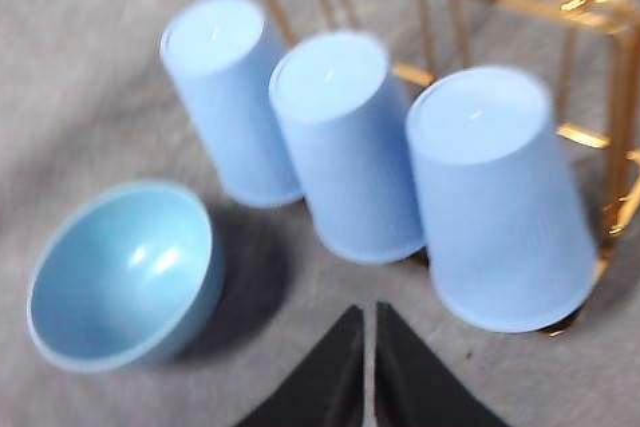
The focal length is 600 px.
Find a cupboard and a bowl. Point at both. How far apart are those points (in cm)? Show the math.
Cupboard: pixel (624, 102), depth ≈ 24.2 cm
Bowl: pixel (122, 277), depth ≈ 40.4 cm
Gap across the image ≈ 28.3 cm
Depth gap = 40.4 − 24.2 = 16.2 cm
Total distance = √(gap across the image² + depth gap²) = √(28.3² + 16.2²) = 32.6 cm
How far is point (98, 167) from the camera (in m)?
0.495
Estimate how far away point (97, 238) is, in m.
0.397
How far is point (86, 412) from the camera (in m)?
0.376
